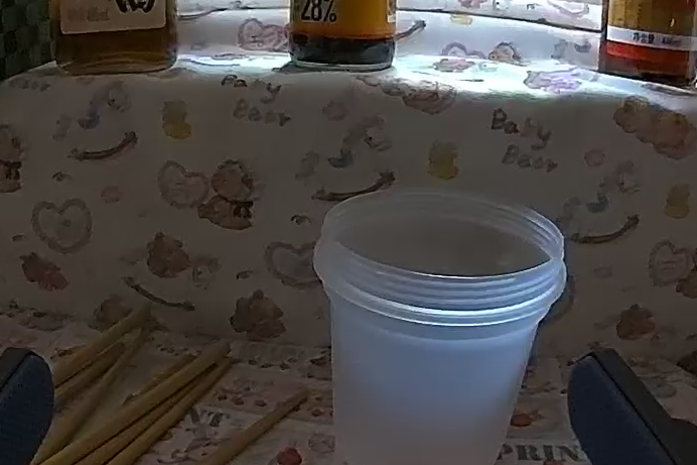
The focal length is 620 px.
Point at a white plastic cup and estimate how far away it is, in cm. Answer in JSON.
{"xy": [438, 282], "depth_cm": 19.3}
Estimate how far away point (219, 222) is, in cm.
31.5
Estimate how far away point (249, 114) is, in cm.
29.8
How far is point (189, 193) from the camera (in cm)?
31.3
